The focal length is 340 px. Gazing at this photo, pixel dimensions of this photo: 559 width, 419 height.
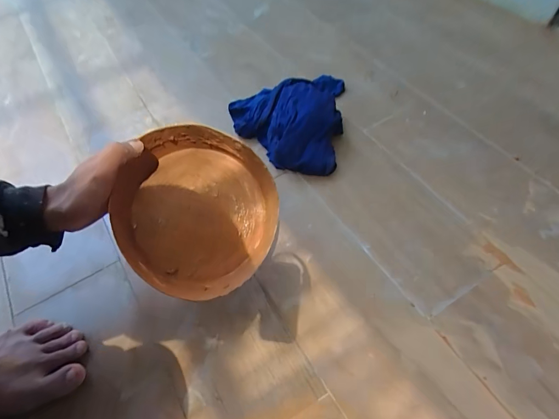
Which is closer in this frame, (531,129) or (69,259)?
(69,259)

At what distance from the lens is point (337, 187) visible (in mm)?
550

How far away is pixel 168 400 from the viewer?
40.0 centimetres

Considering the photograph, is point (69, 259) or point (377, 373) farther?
point (69, 259)

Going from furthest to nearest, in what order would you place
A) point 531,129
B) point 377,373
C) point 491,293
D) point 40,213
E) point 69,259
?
point 531,129 > point 69,259 > point 491,293 > point 377,373 > point 40,213

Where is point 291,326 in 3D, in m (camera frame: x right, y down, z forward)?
(0.015, 0.147, 0.427)

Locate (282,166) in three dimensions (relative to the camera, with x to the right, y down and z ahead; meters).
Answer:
(0.006, -0.070, 0.573)

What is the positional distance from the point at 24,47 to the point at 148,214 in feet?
2.540

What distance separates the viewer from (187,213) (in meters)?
0.416

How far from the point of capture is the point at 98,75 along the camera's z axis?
752 mm

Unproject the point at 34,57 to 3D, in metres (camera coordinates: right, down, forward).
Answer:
(-0.567, -0.351, 0.817)

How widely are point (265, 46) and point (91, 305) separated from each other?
2.052ft

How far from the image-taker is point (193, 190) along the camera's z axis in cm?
41.6

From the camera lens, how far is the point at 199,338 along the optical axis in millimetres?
434

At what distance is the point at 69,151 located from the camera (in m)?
0.631

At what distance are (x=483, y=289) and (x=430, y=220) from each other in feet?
0.383

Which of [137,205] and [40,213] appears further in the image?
[137,205]

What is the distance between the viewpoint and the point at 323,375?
0.393 metres

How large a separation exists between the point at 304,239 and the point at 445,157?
0.279 meters

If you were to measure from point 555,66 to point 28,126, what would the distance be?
42.76 inches

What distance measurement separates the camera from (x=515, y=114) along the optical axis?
1.990ft

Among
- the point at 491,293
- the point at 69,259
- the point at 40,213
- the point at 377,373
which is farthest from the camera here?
the point at 69,259

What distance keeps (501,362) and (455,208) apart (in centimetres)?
21.8
